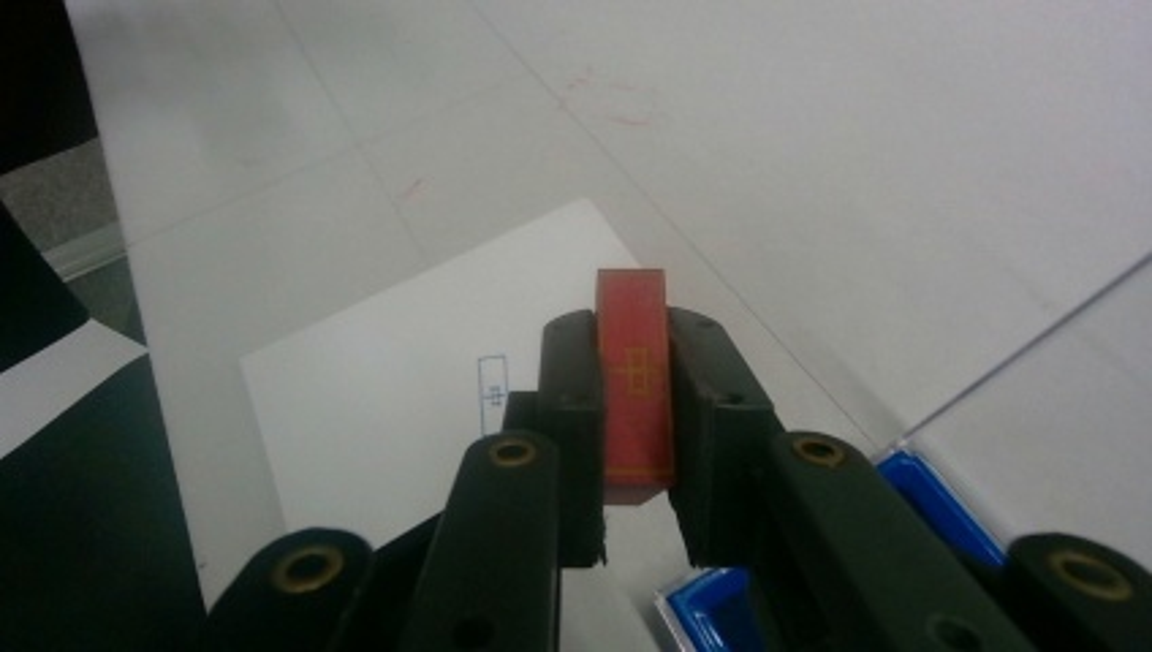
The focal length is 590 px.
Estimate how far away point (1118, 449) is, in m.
0.181
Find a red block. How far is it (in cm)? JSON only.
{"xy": [628, 289], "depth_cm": 10.0}
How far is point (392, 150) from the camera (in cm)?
26.8
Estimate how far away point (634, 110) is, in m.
0.274
